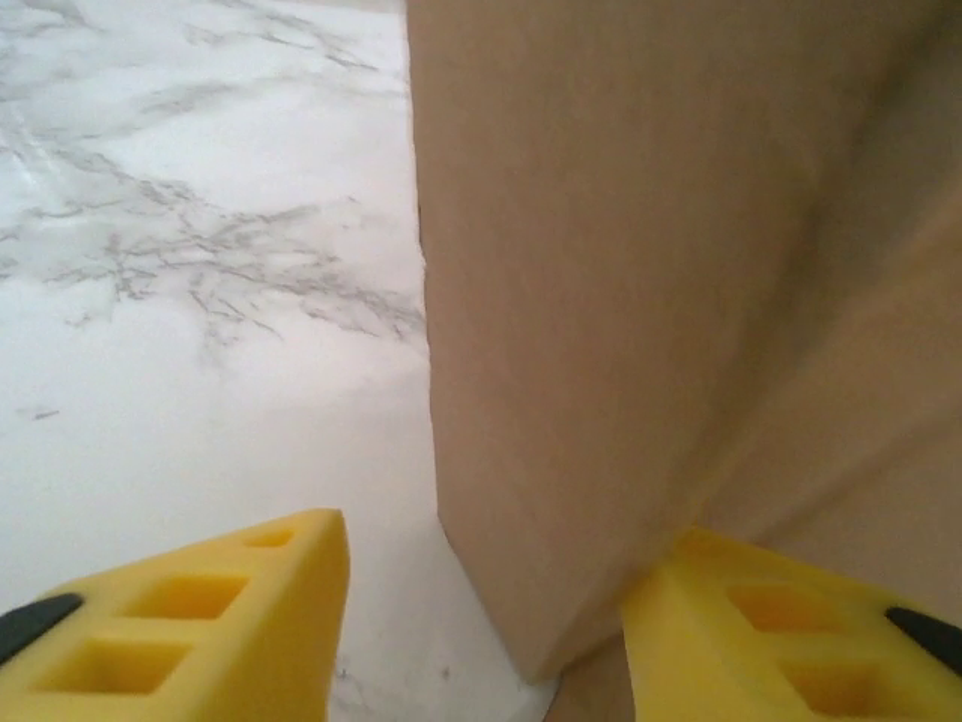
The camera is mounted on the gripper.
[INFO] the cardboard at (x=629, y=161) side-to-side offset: 1.2 centimeters right
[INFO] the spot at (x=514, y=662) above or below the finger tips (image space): below
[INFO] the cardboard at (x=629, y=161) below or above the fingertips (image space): above
